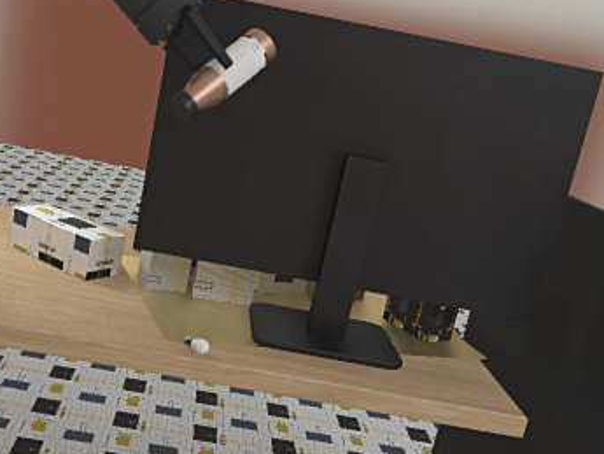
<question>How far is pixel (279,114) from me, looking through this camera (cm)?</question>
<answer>109.8</answer>
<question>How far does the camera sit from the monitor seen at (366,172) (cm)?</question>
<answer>110.3</answer>
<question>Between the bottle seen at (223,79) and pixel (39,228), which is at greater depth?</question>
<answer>pixel (39,228)</answer>
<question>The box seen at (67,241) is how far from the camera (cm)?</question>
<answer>120.2</answer>
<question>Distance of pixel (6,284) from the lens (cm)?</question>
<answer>109.9</answer>
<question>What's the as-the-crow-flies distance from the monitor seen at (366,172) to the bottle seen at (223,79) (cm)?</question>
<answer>32.7</answer>
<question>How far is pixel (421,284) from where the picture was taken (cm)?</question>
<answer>117.7</answer>
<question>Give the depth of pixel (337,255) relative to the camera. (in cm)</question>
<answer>112.7</answer>
